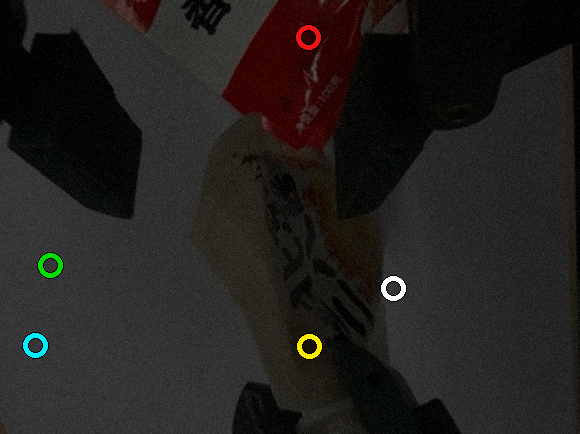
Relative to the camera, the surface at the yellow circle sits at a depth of 10cm.
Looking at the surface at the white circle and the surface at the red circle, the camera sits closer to the surface at the red circle.
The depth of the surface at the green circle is 31cm.
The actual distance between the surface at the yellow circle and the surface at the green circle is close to 28cm.
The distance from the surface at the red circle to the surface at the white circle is 16cm.
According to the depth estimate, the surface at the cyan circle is 34cm from the camera.
